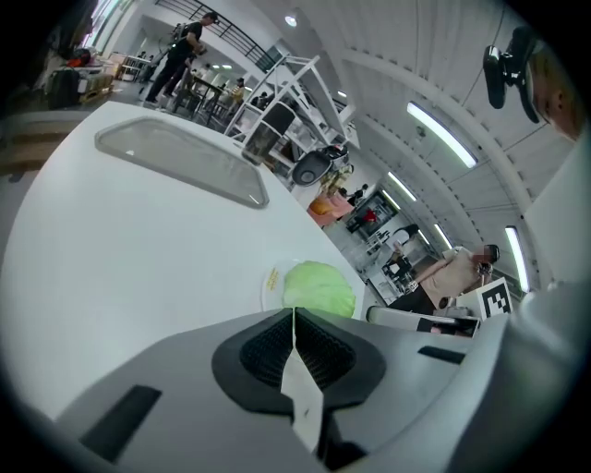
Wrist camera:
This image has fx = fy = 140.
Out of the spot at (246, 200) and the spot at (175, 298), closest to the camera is the spot at (175, 298).
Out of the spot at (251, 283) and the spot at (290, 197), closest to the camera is the spot at (251, 283).
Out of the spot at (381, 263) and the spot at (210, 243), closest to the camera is the spot at (210, 243).
